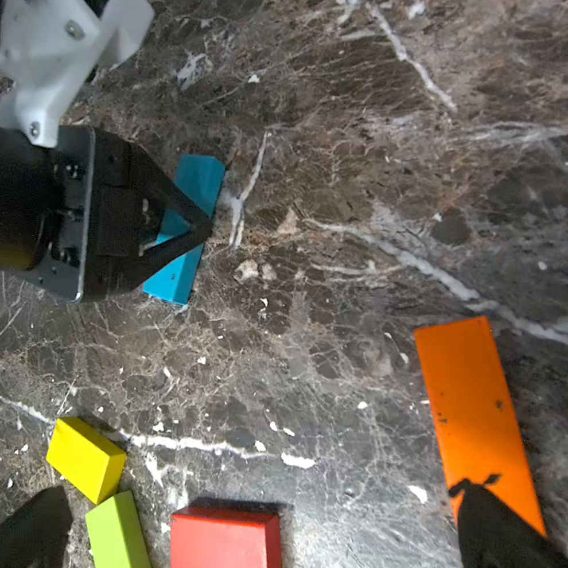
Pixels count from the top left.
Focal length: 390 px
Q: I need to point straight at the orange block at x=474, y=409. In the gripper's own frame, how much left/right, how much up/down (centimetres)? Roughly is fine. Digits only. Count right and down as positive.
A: (+9, +2)
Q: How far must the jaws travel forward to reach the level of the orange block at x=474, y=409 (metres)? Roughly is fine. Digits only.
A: 0.05
